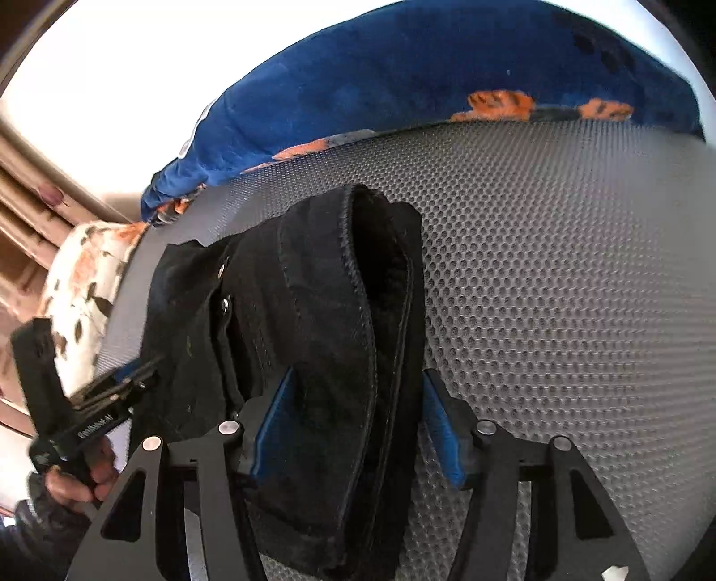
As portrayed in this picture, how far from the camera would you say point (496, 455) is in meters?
0.061

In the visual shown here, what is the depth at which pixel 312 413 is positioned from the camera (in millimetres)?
101

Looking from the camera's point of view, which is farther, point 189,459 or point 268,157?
point 268,157

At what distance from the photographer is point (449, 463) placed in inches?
2.71

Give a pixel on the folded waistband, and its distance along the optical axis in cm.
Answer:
[358, 313], 9.1 cm

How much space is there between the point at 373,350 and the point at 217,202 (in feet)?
1.103

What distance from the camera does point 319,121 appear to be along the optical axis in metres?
0.199

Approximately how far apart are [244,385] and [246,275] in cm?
5.6

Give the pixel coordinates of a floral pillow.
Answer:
(85,286)

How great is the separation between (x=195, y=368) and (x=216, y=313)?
0.136 feet

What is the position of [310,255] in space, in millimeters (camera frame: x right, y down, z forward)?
(-16, -18, 100)

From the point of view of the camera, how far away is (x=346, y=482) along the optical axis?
85 mm

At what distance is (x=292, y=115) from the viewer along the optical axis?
19.9cm

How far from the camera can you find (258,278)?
0.402 feet

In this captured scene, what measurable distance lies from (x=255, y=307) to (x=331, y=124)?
0.176 meters

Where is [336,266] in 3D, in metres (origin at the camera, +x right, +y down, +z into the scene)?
(-0.006, -0.013, 0.093)

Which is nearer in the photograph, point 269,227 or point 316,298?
point 316,298

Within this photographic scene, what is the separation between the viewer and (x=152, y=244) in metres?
0.418

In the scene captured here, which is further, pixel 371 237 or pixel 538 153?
pixel 538 153
